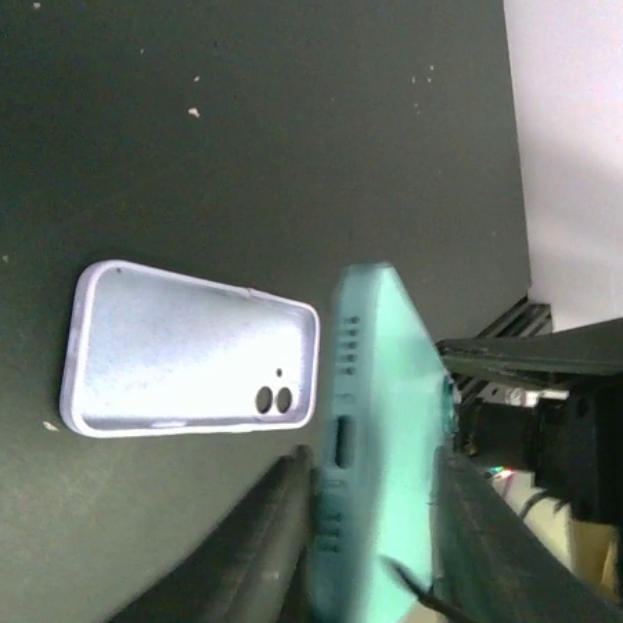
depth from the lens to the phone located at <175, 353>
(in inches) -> around 10.5 in
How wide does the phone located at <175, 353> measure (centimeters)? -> around 7.6 cm
